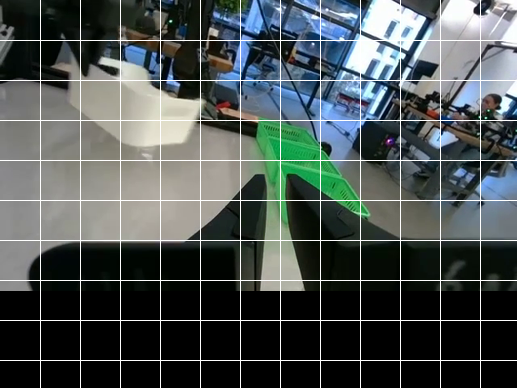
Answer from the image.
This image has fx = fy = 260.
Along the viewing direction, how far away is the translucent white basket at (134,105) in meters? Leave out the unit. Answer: 0.37
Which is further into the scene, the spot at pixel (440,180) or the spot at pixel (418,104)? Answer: spot at pixel (418,104)
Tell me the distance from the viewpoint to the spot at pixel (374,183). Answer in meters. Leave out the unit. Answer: 2.92
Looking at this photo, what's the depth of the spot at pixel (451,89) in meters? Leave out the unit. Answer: 3.79
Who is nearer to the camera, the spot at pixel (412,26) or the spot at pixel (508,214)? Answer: spot at pixel (508,214)
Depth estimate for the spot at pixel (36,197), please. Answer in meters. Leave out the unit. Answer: 0.32
